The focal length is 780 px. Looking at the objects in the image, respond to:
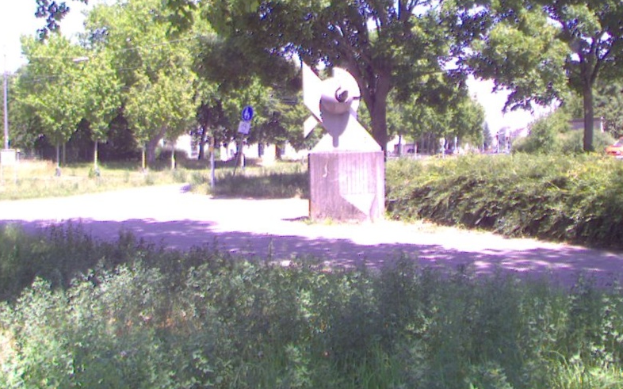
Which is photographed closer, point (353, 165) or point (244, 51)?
point (353, 165)

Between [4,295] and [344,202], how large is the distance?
9561 mm

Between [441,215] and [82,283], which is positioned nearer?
[82,283]

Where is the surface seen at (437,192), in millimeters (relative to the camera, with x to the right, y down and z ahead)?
(2434, -40, 15292)

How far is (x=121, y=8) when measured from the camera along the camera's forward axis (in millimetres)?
62878

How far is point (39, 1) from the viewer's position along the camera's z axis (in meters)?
13.2

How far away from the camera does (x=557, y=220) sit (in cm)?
1226

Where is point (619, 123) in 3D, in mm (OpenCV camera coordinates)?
(21724, -4803, 55710)

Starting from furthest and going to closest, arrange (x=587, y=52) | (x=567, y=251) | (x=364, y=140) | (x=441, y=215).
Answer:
1. (x=587, y=52)
2. (x=364, y=140)
3. (x=441, y=215)
4. (x=567, y=251)

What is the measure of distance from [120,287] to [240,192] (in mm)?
18277

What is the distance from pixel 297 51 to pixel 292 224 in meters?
9.97

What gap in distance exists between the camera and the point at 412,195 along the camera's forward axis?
53.1ft

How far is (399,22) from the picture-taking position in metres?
25.4

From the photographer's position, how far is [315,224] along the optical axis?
16015mm

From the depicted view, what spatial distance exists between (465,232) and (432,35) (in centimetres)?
865

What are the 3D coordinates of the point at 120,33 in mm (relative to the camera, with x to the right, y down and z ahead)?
(-15077, -12181, 60388)

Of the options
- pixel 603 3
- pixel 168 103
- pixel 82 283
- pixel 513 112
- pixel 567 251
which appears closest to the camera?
pixel 82 283

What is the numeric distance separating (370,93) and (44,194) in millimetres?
11927

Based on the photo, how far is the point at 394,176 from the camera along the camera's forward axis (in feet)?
57.6

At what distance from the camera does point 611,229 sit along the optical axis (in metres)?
11.3

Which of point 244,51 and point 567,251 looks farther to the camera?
point 244,51

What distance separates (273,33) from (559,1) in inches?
489

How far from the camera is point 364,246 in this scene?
40.9 ft
